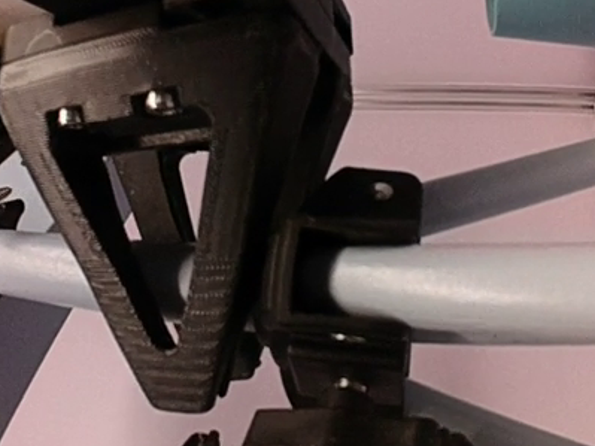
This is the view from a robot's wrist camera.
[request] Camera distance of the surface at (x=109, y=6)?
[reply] 8.3 centimetres.
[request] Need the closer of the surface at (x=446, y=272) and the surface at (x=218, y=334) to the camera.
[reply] The surface at (x=446, y=272).
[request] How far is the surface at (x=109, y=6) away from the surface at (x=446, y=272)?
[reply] 7.3 centimetres.
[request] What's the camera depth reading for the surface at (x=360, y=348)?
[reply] 8.4 centimetres.
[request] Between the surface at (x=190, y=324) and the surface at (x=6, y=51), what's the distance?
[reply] 6.8 centimetres.
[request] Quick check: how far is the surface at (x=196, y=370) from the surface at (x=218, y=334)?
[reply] 1.0 centimetres.
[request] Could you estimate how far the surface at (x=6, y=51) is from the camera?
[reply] 9.1 centimetres.
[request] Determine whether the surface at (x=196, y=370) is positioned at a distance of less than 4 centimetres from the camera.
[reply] No.
